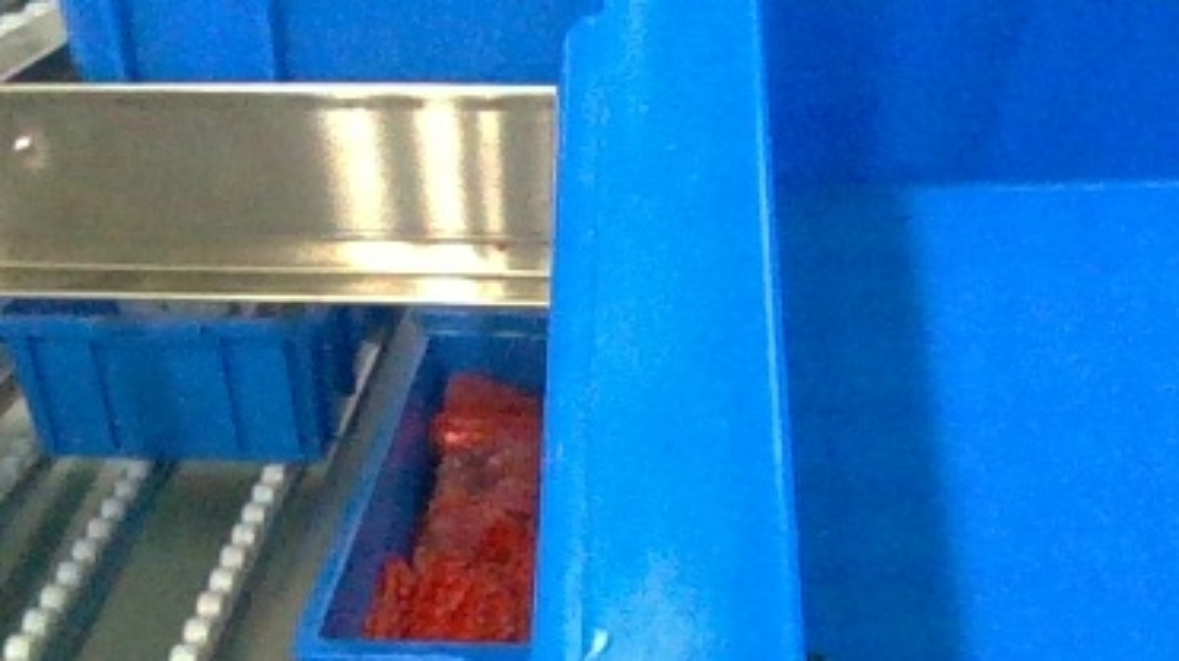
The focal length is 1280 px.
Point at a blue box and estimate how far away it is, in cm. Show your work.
Position in the image: (128, 379)
Opposite edges: (22, 378), (339, 387)
Span in pixels = √((339 − 22)² + (387 − 378)²) = 317 px
Real span ≈ 32.0 cm
Distance from the camera = focal length × real span / span in pixels = 1280 × 32.0 / 317 = 129.2 cm
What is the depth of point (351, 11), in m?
0.529
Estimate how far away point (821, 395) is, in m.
0.269
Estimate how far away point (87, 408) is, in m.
1.318
